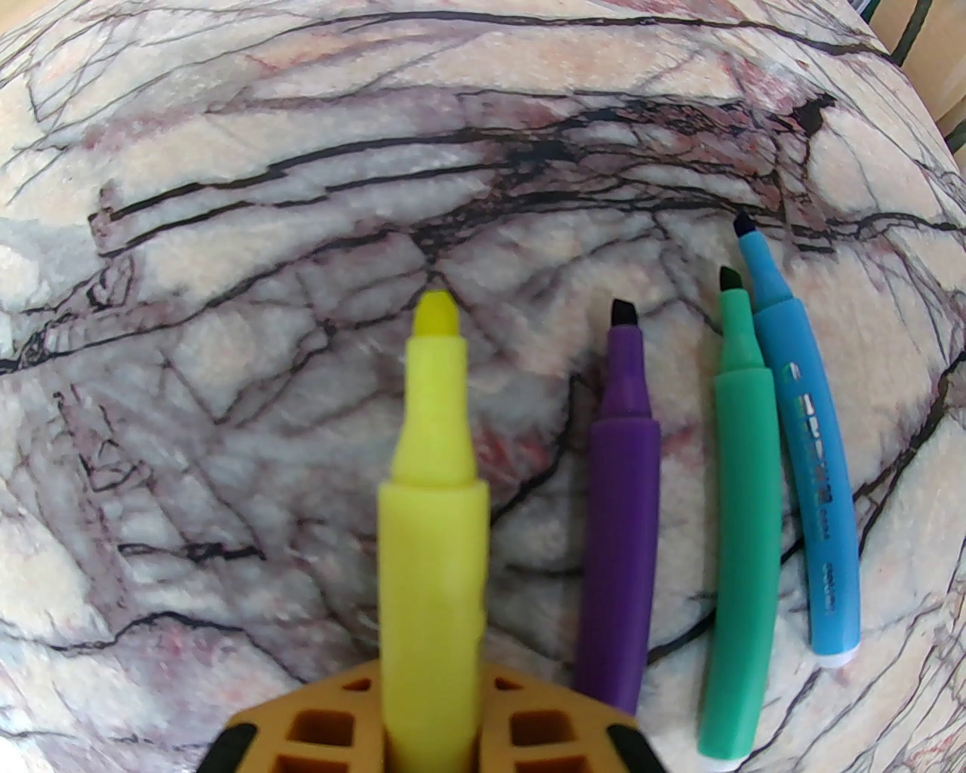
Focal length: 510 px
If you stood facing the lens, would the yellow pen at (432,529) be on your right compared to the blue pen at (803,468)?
yes

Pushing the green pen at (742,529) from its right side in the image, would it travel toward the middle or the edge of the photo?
the middle

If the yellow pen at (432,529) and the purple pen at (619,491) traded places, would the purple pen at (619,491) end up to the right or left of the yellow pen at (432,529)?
left

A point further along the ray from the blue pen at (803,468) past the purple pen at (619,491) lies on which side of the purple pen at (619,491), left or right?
left

